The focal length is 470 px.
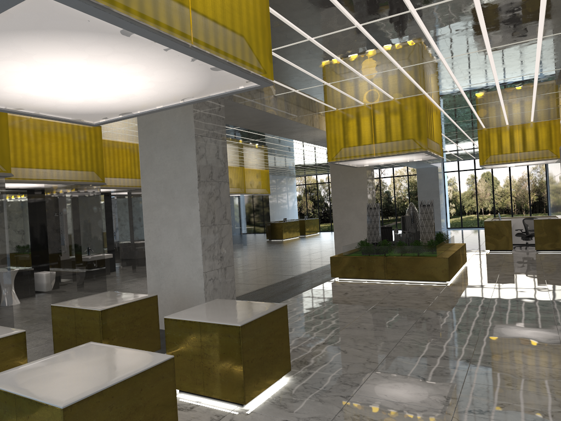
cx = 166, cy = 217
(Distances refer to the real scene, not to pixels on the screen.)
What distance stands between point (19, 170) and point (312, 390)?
1030cm

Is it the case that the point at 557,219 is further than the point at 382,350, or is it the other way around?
the point at 557,219

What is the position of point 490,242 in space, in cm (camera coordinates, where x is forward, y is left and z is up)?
(2231, -1541, -116)

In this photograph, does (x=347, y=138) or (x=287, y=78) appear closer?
(x=287, y=78)

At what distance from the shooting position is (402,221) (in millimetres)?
18453

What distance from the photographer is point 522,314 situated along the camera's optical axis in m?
10.3

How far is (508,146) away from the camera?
2189 cm

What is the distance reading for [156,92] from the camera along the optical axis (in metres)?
5.67

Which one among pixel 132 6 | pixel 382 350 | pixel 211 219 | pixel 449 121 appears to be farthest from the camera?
pixel 449 121

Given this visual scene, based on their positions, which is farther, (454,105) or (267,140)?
(267,140)

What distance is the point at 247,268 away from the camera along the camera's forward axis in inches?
839

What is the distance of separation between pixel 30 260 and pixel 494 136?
860 inches

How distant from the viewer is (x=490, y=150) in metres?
22.3

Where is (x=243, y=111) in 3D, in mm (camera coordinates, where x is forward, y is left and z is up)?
(12710, -2094, 2897)

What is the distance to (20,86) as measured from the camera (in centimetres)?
509

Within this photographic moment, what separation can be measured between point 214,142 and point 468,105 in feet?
37.2

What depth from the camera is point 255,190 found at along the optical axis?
36820 mm

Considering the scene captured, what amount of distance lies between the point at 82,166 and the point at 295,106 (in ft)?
23.6

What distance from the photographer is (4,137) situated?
460 inches

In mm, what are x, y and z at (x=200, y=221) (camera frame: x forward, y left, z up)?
(10162, -724, -89)

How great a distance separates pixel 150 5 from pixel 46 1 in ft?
3.03

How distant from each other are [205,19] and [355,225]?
752 inches

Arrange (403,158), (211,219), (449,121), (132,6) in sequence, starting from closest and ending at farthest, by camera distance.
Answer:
(132,6)
(211,219)
(403,158)
(449,121)
